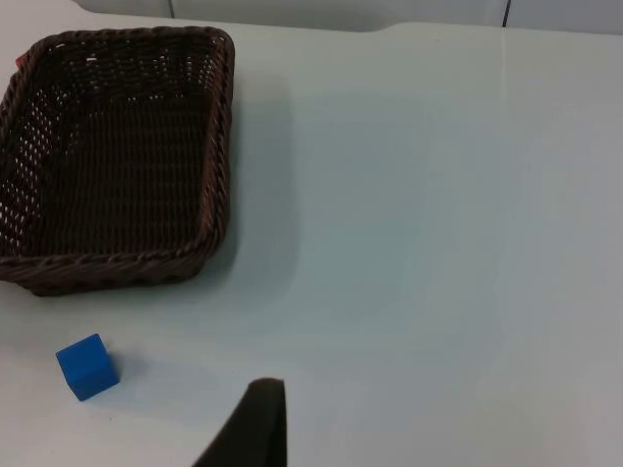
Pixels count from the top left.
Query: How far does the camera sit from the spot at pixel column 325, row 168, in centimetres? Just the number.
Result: 57.3
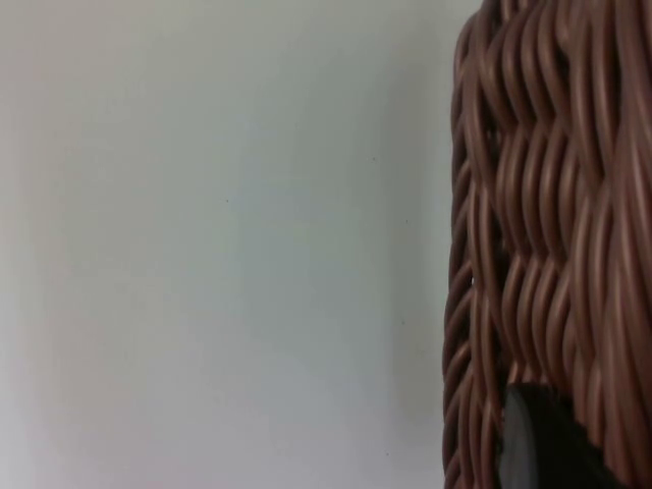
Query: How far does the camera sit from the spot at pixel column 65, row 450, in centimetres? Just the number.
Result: 28.0
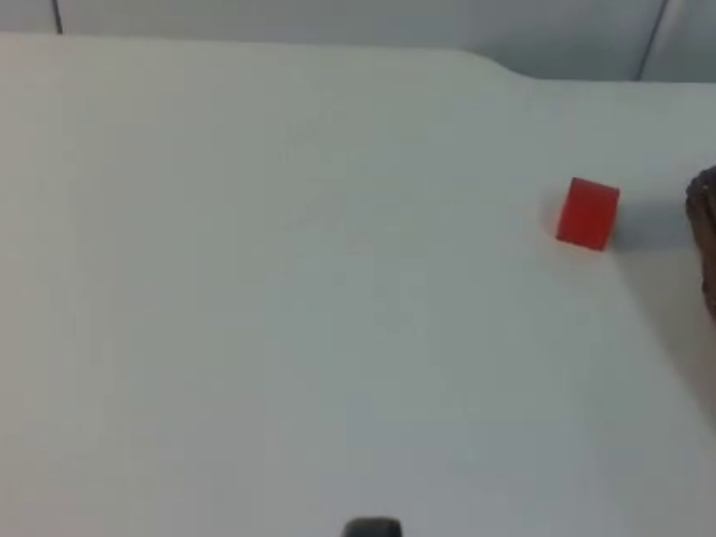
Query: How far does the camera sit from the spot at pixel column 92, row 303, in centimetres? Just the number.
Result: 55.2
